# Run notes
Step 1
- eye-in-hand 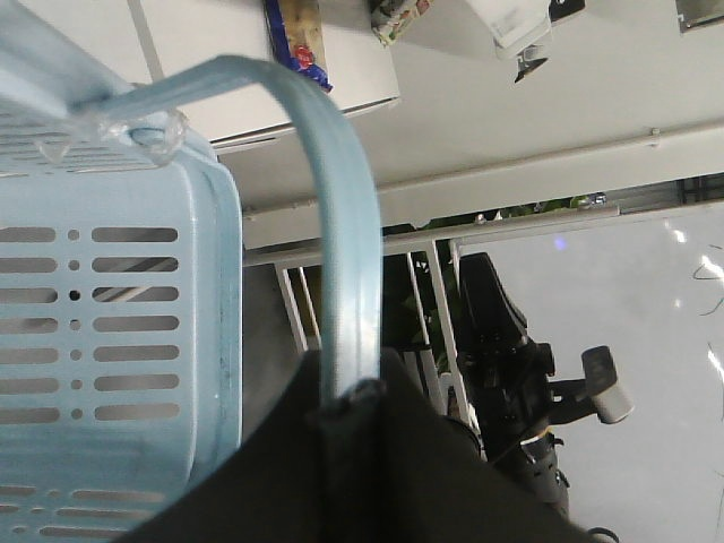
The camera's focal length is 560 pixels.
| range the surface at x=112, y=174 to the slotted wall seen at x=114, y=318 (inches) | 3.2 |
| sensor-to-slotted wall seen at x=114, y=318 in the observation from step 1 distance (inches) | 12.6 |
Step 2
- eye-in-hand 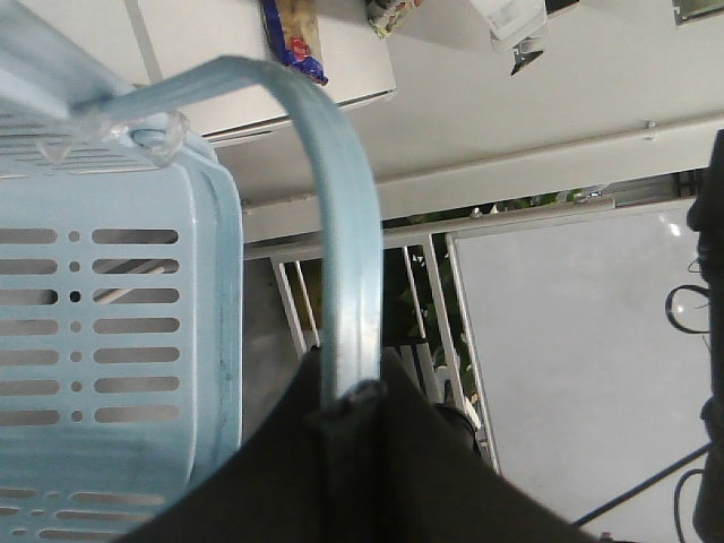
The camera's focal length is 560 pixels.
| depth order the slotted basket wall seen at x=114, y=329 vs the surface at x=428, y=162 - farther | surface at x=428, y=162 |
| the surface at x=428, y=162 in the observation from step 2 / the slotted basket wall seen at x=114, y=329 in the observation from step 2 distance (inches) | 48.0 |
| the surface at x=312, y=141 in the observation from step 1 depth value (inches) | 3.8 |
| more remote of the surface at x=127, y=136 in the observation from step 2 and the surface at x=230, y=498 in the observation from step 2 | surface at x=127, y=136 in the observation from step 2 |
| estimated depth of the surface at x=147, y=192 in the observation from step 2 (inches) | 12.3 |
